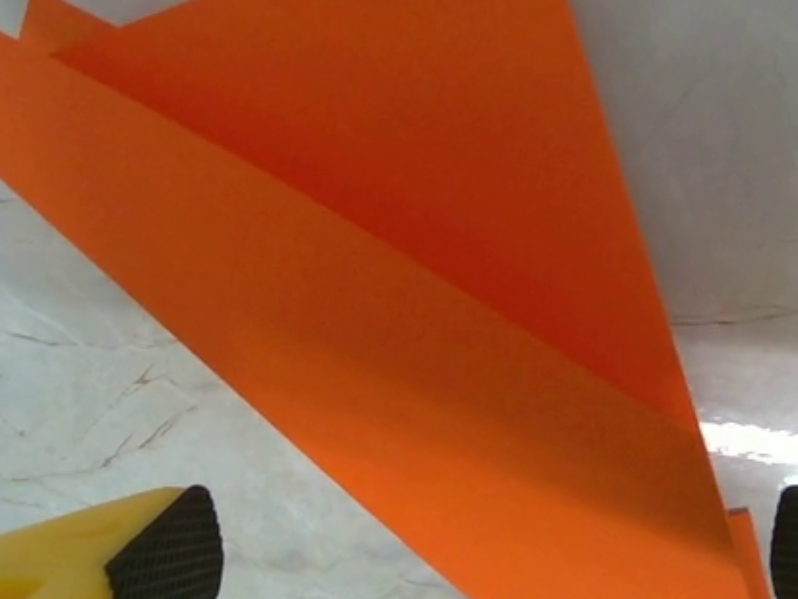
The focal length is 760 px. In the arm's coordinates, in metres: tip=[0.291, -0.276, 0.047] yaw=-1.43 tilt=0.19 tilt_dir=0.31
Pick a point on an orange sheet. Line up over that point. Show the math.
Orange sheet: pixel (339, 163)
Spot straight below the gripper: (495, 456)
Gap right in the image ≈ -0.022 m
Gap up in the image ≈ 0.040 m
Image right, in the arm's axes = (cos(yaw), sin(yaw)) = (cos(-1.43), sin(-1.43)) = (0.140, -0.990)
Image up, in the arm's axes = (-sin(yaw), cos(yaw)) = (0.990, 0.140)
Move = gap right · image right + gap up · image up = -0.022 · (0.140, -0.990) + 0.040 · (0.990, 0.140) = (0.037, 0.027) m
Goal = tip + move = (0.291, -0.276) + (0.037, 0.027) = (0.328, -0.249) m
Distance to move = √(0.037² + 0.027²) = 0.046 m
Lined up to begin with (within 0.02 m)? 0.046 ≥ 0.02, so no
